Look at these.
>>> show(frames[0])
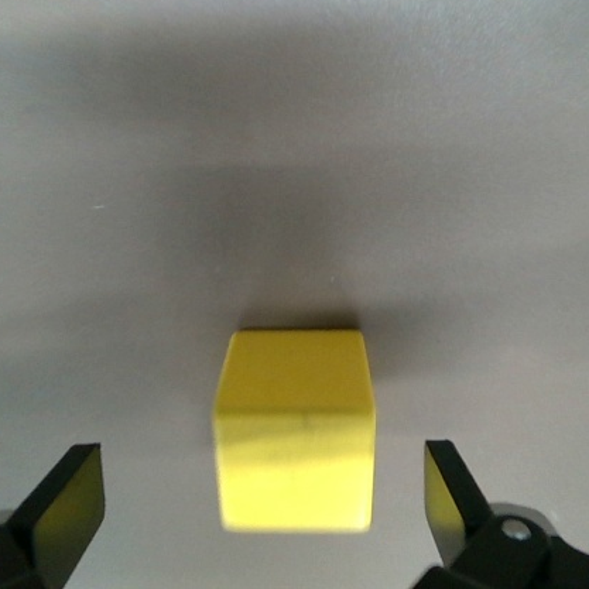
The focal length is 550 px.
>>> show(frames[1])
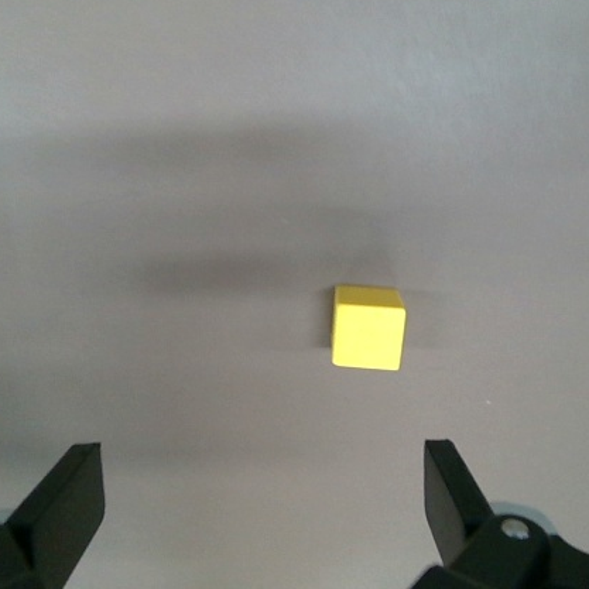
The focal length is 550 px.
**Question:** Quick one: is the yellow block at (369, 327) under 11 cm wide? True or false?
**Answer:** true

